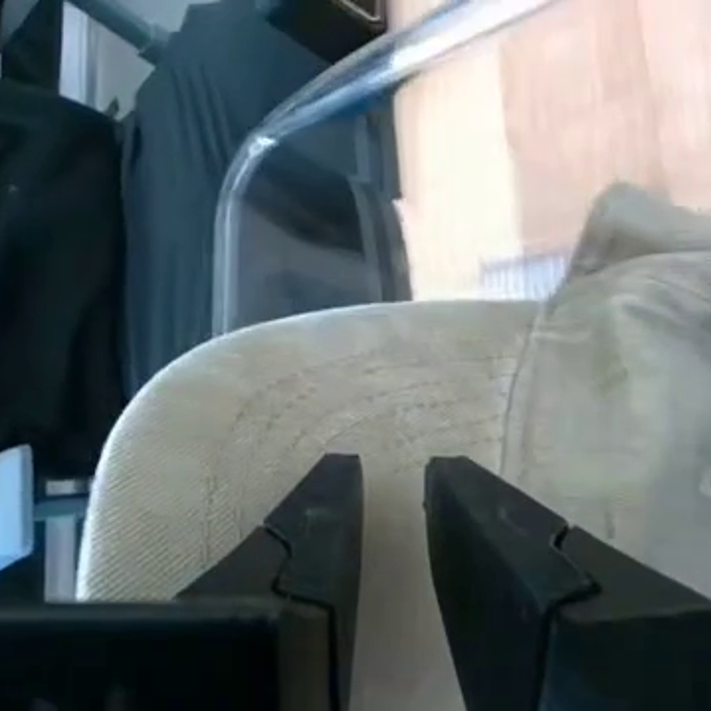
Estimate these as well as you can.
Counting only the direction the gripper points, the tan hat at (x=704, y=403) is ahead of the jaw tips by 0.027 m.
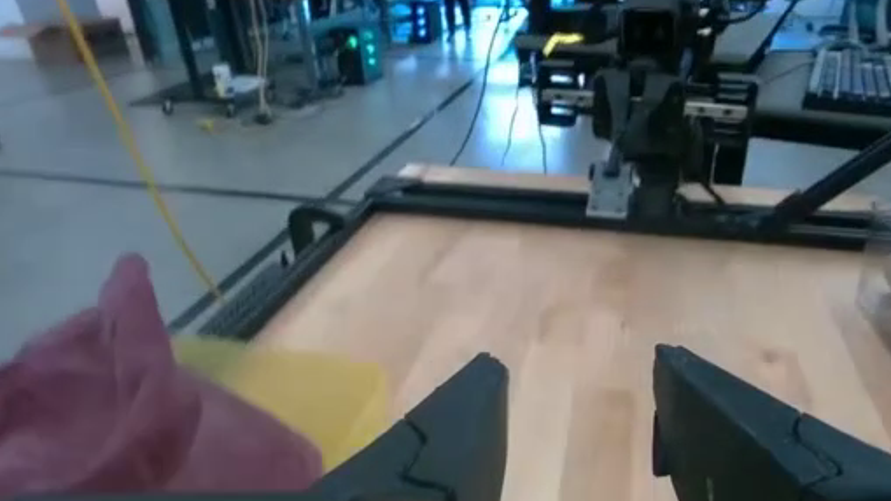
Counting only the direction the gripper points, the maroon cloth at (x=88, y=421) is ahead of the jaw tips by 0.129 m.
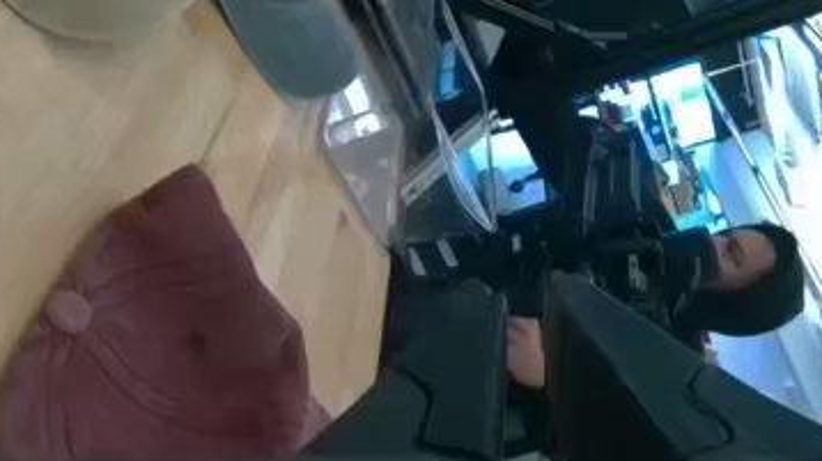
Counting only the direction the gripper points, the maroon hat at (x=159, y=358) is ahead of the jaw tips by 0.174 m.
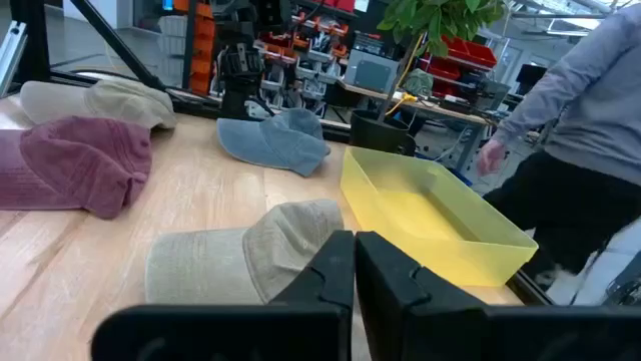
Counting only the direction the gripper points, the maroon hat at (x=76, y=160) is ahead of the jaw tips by 0.220 m.
